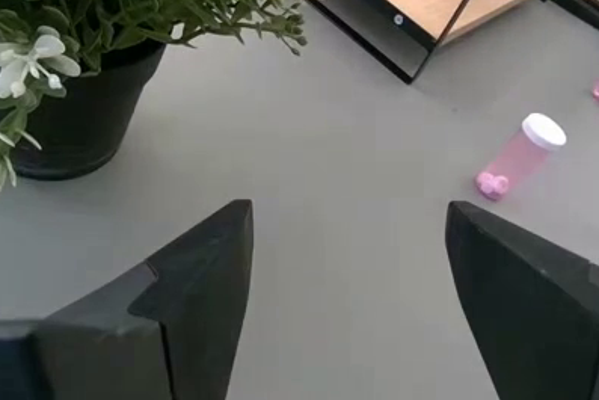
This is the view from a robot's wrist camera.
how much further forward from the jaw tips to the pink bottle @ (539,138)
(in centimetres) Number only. 17.9
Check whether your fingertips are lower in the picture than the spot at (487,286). no
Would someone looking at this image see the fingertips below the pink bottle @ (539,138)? yes
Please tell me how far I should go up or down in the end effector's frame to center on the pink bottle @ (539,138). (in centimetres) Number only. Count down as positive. 4.6
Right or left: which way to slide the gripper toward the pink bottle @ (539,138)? right
